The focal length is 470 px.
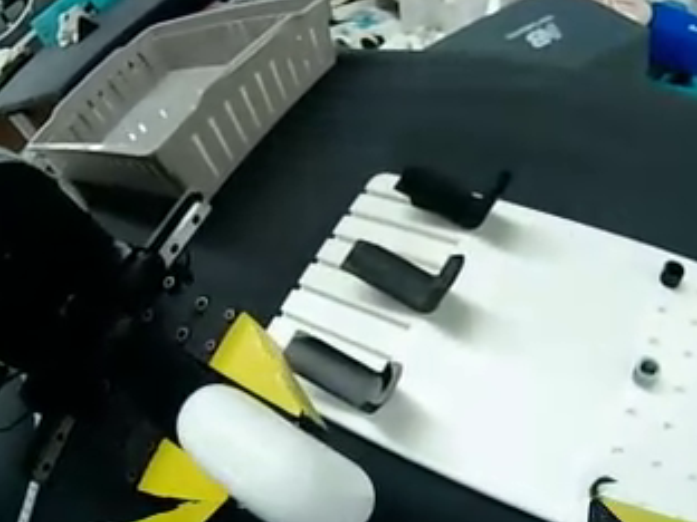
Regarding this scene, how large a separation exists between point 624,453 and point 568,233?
5.04 inches

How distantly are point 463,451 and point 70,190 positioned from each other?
0.56 metres

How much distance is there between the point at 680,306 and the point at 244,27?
1.700 feet

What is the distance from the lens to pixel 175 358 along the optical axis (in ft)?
0.46

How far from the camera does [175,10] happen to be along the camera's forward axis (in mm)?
1154

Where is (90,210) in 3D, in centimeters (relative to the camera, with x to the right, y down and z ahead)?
(-28.8, -6.5, 47.0)

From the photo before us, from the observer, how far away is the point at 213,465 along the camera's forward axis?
0.10 m

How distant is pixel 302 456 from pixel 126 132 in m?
0.58

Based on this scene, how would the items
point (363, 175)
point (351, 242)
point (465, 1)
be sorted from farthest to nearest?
point (465, 1) > point (363, 175) > point (351, 242)

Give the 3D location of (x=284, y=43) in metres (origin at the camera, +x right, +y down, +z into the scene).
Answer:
(-0.062, -0.198, 0.395)

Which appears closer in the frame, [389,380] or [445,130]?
[389,380]

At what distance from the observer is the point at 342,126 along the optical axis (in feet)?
1.27

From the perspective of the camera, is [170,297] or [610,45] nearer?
[170,297]

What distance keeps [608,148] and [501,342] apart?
0.569 ft

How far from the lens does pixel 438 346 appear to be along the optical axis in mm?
232

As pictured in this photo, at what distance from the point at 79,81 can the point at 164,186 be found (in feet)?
2.91

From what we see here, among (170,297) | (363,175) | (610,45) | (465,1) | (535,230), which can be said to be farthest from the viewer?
(465,1)

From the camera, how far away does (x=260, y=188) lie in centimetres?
37.3

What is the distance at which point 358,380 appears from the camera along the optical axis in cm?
21.0

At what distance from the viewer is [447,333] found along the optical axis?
235 mm

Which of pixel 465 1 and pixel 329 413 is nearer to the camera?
pixel 329 413

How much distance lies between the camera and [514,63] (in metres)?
0.38

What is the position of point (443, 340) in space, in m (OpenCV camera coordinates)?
(0.048, 0.040, 0.234)
